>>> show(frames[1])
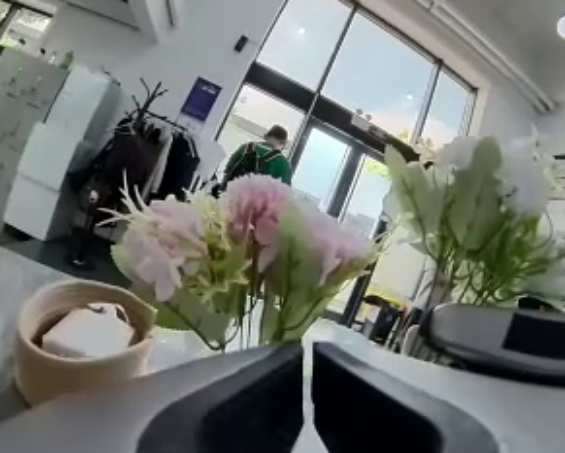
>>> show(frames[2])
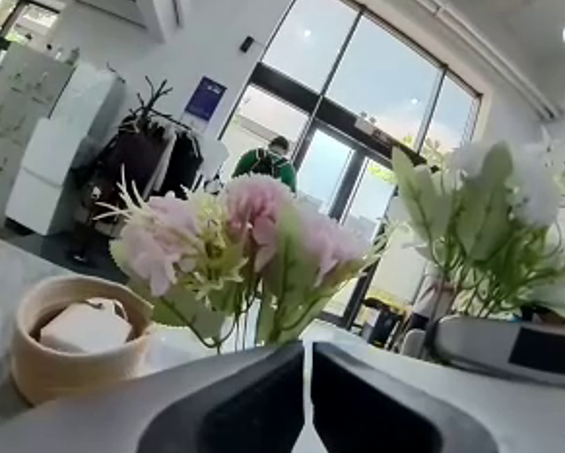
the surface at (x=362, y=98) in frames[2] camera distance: 11.8 ft.
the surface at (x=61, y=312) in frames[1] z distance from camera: 1.1 ft.
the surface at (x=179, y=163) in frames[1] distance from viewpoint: 9.3 ft.
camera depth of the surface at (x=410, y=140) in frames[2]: 12.6 ft.
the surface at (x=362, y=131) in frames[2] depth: 12.0 ft.
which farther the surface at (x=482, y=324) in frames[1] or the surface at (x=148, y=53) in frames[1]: The surface at (x=148, y=53) in frames[1].
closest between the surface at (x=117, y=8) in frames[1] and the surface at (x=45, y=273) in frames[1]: The surface at (x=45, y=273) in frames[1].
